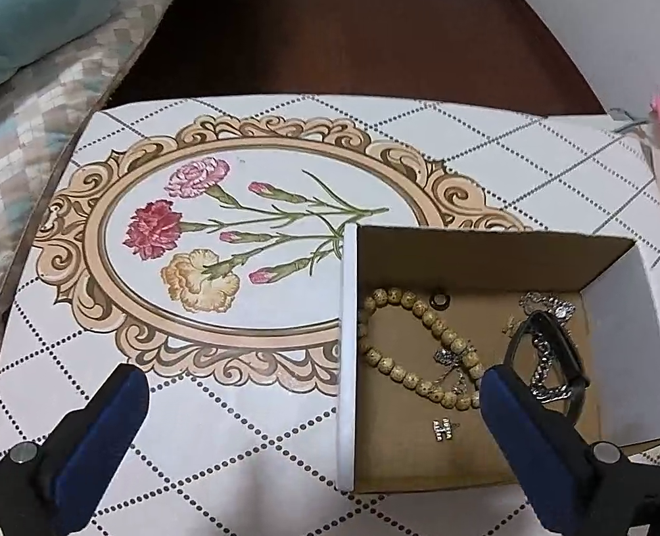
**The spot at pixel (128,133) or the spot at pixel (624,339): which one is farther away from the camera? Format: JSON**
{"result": "spot at pixel (128,133)"}

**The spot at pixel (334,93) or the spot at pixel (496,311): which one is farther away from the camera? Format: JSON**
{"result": "spot at pixel (334,93)"}

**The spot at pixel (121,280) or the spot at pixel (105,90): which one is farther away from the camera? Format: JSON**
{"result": "spot at pixel (105,90)"}

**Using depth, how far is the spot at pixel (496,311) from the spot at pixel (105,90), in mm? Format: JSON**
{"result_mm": 447}

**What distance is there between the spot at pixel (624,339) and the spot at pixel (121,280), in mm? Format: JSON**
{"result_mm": 322}

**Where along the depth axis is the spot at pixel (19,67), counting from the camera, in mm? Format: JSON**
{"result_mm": 301}

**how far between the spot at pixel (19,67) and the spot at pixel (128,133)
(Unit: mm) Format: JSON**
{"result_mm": 189}

